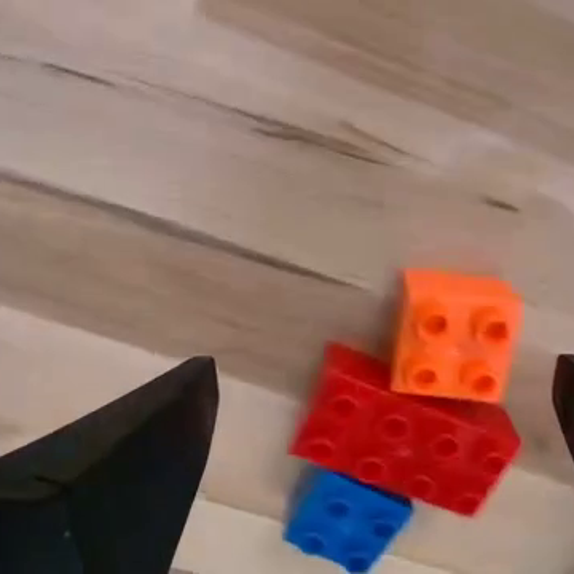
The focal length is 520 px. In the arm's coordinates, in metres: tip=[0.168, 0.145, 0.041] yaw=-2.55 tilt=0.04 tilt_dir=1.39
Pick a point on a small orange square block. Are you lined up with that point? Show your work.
Small orange square block: at (458, 329)
Going straight down, the gripper lands at: (382, 278)
Offset right in the picture ≈ 0.020 m
Offset up in the picture ≈ -0.006 m
Picture right, in the arm's axes = (cos(yaw), sin(yaw)) = (cos(-2.55), sin(-2.55)) = (-0.830, -0.558)
Picture up, in the arm's axes = (-sin(yaw), cos(yaw)) = (0.558, -0.830)
Move = offset right × picture right + offset up × picture up = 0.020 × (-0.830, -0.558) + (-0.006) × (0.558, -0.830) = (-0.020, -0.006) m
Goal = tip + move = (0.168, 0.145) + (-0.020, -0.006) = (0.148, 0.139) m
Distance to move = √((-0.020)² + (-0.006)²) = 0.021 m
Lined up (within 0.02 m)? 0.021 ≥ 0.02, so no
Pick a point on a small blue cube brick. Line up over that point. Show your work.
Small blue cube brick: at (349, 517)
Going straight down, the gripper lands at: (382, 278)
Offset right in the picture ≈ -0.009 m
Offset up in the picture ≈ -0.072 m
Picture right, in the arm's axes = (cos(yaw), sin(yaw)) = (cos(-2.55), sin(-2.55)) = (-0.830, -0.558)
Picture up, in the arm's axes = (-sin(yaw), cos(yaw)) = (0.558, -0.830)
Move = offset right × picture right + offset up × picture up = -0.009 × (-0.830, -0.558) + (-0.072) × (0.558, -0.830) = (-0.033, 0.065) m
Goal = tip + move = (0.168, 0.145) + (-0.033, 0.065) = (0.135, 0.210) m
Distance to move = √((-0.033)² + 0.065²) = 0.073 m
Already lined up (within 0.02 m)? 0.073 ≥ 0.02, so no
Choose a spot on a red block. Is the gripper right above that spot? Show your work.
Red block: at (426, 447)
Going straight down, the gripper lands at: (382, 278)
Offset right in the picture ≈ 0.013 m
Offset up in the picture ≈ -0.044 m
Picture right, in the arm's axes = (cos(yaw), sin(yaw)) = (cos(-2.55), sin(-2.55)) = (-0.830, -0.558)
Picture up, in the arm's axes = (-sin(yaw), cos(yaw)) = (0.558, -0.830)
Move = offset right × picture right + offset up × picture up = 0.013 × (-0.830, -0.558) + (-0.044) × (0.558, -0.830) = (-0.035, 0.029) m
Goal = tip + move = (0.168, 0.145) + (-0.035, 0.029) = (0.133, 0.174) m
Distance to move = √((-0.035)² + 0.029²) = 0.045 m
Lined up (within 0.02 m)? 0.045 ≥ 0.02, so no
